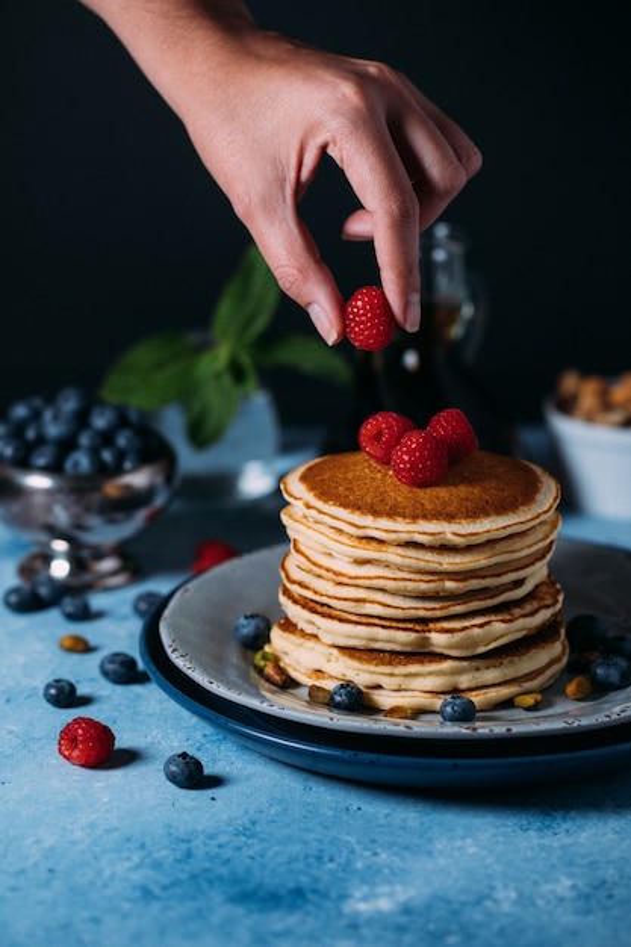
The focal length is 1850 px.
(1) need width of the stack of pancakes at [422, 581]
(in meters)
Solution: 0.100
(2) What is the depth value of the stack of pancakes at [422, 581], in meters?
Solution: 0.653
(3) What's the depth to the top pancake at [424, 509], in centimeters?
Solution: 66.4
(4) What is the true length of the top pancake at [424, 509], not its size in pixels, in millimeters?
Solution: 101
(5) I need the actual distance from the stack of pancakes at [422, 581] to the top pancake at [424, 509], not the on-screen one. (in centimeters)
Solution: 2.8
